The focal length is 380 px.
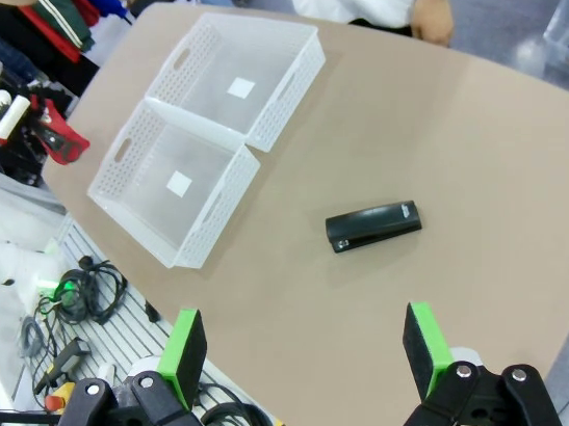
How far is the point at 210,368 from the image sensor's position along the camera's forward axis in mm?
675

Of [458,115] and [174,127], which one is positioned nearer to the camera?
[458,115]

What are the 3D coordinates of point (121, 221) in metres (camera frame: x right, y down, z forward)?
(-0.276, 0.015, 0.599)

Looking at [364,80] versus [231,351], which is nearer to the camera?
[231,351]

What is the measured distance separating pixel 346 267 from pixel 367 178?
0.126 m

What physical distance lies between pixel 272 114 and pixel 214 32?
0.997 ft

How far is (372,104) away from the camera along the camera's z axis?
54.4cm

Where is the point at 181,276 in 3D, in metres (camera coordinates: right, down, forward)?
(-0.168, 0.104, 0.596)

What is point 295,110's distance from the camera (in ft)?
1.967

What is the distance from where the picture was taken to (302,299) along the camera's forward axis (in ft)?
1.636

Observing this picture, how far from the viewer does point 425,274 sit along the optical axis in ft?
1.442

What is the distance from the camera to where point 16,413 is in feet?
1.809

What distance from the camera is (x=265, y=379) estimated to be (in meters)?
0.484

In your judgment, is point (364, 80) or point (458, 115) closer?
point (458, 115)

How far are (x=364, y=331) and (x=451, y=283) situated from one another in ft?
0.407

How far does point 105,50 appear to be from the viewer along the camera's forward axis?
2.418m

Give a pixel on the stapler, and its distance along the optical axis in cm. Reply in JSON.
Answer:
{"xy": [373, 225], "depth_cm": 44.6}

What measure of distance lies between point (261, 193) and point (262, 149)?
70 millimetres
